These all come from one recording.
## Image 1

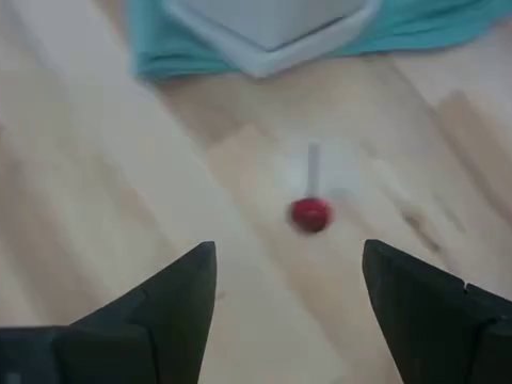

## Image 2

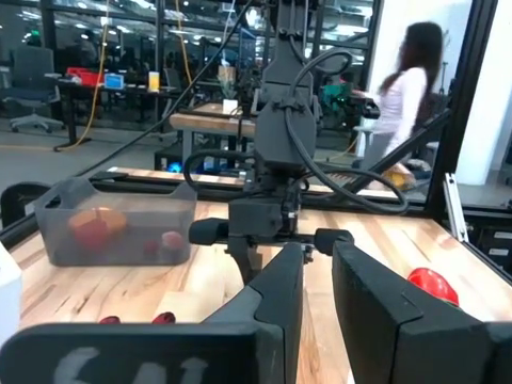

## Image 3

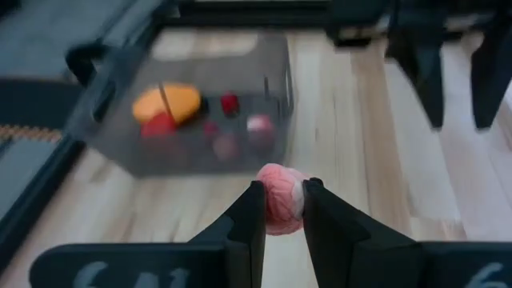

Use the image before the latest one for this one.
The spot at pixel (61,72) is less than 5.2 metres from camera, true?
Yep
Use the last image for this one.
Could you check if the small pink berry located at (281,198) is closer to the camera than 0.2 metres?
Yep
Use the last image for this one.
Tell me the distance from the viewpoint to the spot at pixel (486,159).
The camera is 0.256 metres from the spot at pixel (486,159).
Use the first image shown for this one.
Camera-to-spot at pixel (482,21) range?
0.208 metres, roughly.
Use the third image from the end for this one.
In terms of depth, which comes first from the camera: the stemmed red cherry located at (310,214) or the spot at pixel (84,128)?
The stemmed red cherry located at (310,214) is nearer the lens.
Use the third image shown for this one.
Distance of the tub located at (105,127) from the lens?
Estimated at 0.222 metres.
